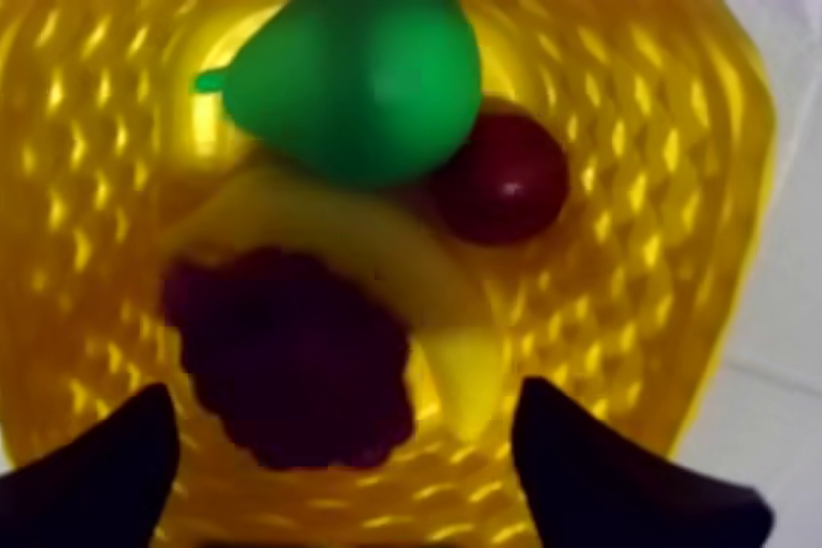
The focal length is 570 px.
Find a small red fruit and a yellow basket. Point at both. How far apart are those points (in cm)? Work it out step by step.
Small red fruit: at (505, 175), depth: about 16.4 cm
Yellow basket: at (22, 292), depth: about 11.5 cm
Difference across the image: about 12.6 cm
Depth difference = 16.4 - 11.5 = 4.9 cm
Distance = sqrt(difference across the image^2 + depth difference^2) = sqrt(12.6^2 + 4.9^2) = 13.5 cm
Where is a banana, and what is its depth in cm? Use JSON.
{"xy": [445, 335], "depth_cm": 19.0}
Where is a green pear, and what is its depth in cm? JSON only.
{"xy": [350, 82], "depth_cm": 13.4}
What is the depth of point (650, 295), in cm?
15.3
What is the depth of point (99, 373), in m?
0.155
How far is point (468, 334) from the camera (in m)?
0.192
